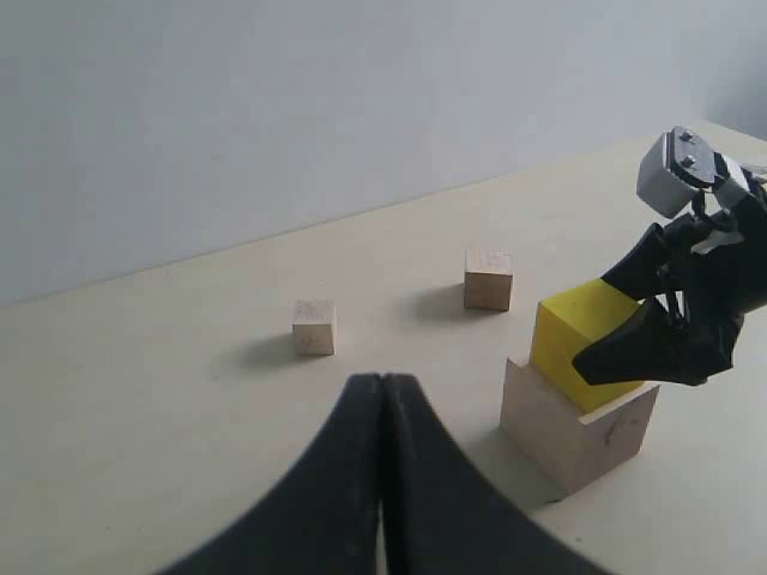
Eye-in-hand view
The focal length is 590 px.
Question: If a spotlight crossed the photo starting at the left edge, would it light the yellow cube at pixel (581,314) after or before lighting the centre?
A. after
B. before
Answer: A

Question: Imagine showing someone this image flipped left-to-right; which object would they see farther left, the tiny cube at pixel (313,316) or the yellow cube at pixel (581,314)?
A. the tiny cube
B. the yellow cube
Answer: B

